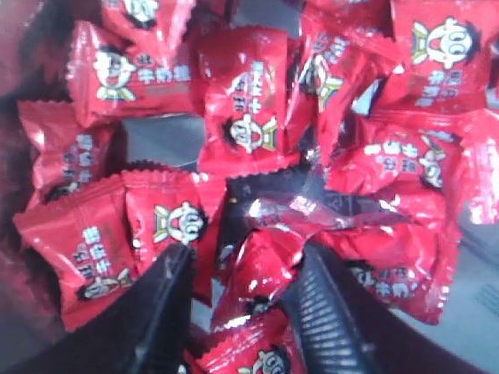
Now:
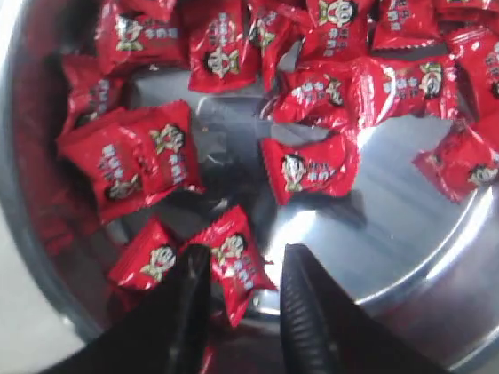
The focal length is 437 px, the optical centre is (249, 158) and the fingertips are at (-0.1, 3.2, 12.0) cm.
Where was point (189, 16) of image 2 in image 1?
[206, 56]
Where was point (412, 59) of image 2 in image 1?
out of view
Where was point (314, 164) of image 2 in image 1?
[389, 273]
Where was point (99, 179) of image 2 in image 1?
[72, 272]
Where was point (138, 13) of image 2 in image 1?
[129, 43]
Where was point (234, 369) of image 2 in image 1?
out of view
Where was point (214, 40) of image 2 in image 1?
[241, 103]
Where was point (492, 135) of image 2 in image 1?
out of view
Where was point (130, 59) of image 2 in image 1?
[118, 112]
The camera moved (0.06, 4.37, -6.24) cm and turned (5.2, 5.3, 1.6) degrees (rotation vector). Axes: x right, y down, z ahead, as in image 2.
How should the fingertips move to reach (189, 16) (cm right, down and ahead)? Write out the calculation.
In image 1: (206, 56)
Lens distortion: small
Without the rotation = (206, 56) rotated by (-5.2, -5.3, -1.6) degrees = (163, 98)
Shift in y = 98 - 16 = 82 px
Pixels from centre = 98 - 158 = -60 px
Depth = (focal length * move down - pixels from centre * move ahead) / shift = (437 * 4.37 - (-60) * (-6.24)) / 82 = (1909.69 - 374.4) / 82 = 1535.29 / 82 = 18.7 cm
Right of the camera = (x - centre x) * depth / focal length = (189 - 249) * 18.7 / 437 = -2.6 cm
Down from the camera = (y - centre y) * depth / focal length = (16 - 158) * 18.7 / 437 = -6.1 cm
Offset = (right, down, depth) - fingertips = (-2.6, -6.1, 18.7) - (-0.1, 3.2, 12.0) = (-2.5, -9.3, 6.7) cm
Is that point where the fingertips would close? no
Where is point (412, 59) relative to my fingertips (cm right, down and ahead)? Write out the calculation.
In image 1: out of view, so can't triangulate
Depth by eye ≈ 19.4 cm
Right of the camera = (x - centre x) * depth / focal length = (412 - 249) * 19.4 / 437 = 7.2 cm
Down from the camera = (y - centre y) * depth / focal length = (59 - 158) * 19.4 / 437 = -4.4 cm
Offset = (right, down, depth) - fingertips = (7.2, -4.4, 19.4) - (-0.1, 3.2, 12.0) = (7.3, -7.6, 7.4) cm
Is that point where the fingertips would close? no
